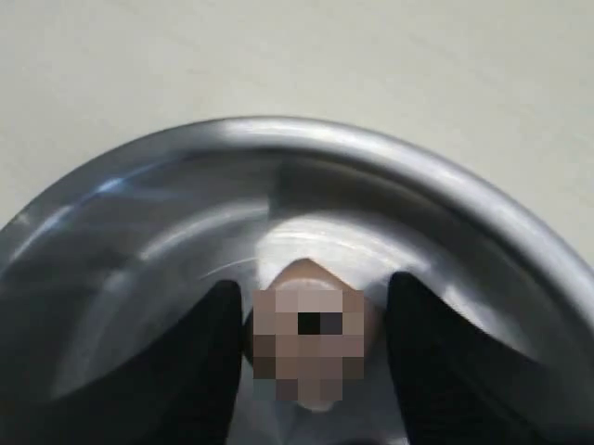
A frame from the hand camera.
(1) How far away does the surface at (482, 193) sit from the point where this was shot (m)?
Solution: about 0.099 m
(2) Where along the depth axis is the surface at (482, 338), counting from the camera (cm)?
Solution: about 8.7 cm
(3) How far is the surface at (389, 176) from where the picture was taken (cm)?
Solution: about 10.5 cm
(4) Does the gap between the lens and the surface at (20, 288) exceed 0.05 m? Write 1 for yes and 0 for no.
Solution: 1
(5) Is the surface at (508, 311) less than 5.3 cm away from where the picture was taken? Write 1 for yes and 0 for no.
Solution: 0
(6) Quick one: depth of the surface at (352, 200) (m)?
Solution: about 0.134 m
